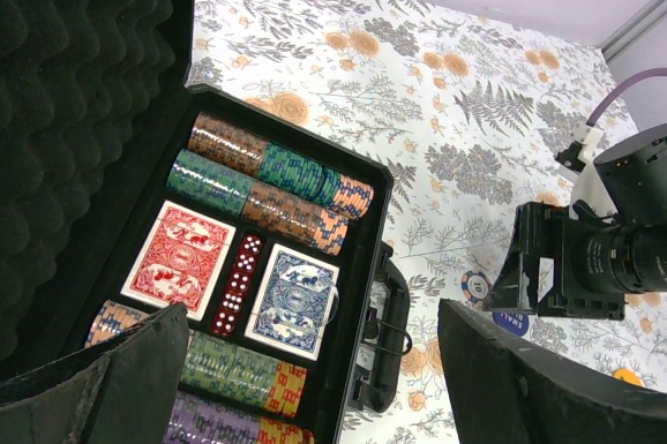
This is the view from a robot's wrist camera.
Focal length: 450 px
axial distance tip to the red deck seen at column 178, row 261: 0.156 m
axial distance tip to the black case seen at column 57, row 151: 0.131 m
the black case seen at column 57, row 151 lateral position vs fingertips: left 0.147 m
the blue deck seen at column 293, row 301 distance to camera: 0.392 m
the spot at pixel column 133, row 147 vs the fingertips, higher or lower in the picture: higher
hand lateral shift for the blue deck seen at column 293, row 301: left 0.018 m
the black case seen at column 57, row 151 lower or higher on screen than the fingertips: higher
